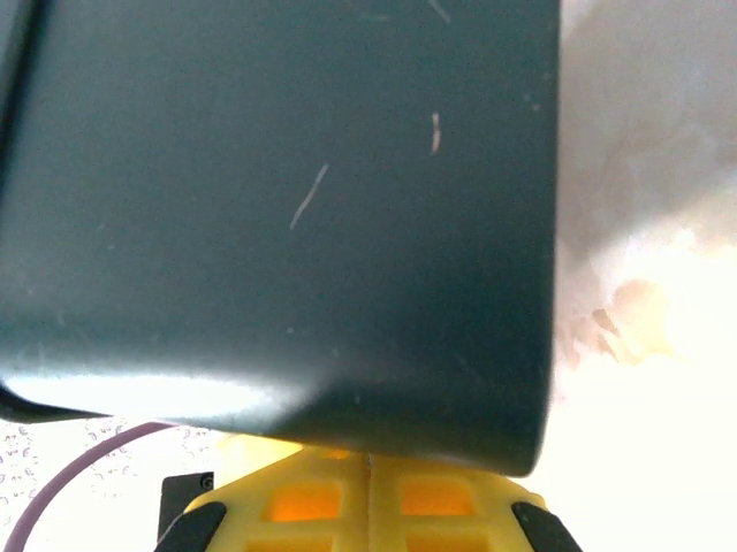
Which is nearer to us in this shot, the spot at [731, 199] or the spot at [150, 458]? Reply in plain English.
The spot at [731, 199], it seems.
Any idea how far the spot at [150, 458] is from the spot at [164, 469]? Reply in plain English.
About 2.7 centimetres.
Along the viewing direction, how far away is the spot at [164, 469]? Reply in plain English.
It's about 67.2 centimetres away.
i need the depth for the spot at [394, 513]
Reply in plain English.
Looks like 6.1 centimetres.
What's the straight distance from the spot at [605, 260] over to the spot at [729, 252]? Reply in plain English.
Close to 4.8 centimetres.
What's the camera's distance to the spot at [605, 260]? Reply in plain English.
The depth is 15.0 centimetres.
please estimate depth for the spot at [713, 208]
Reply in plain English.
It's 10.4 centimetres away.
Judging from the image, how far is the spot at [713, 208] from the spot at [731, 199]? Reply in plain English.
Roughly 0.5 centimetres in a straight line.
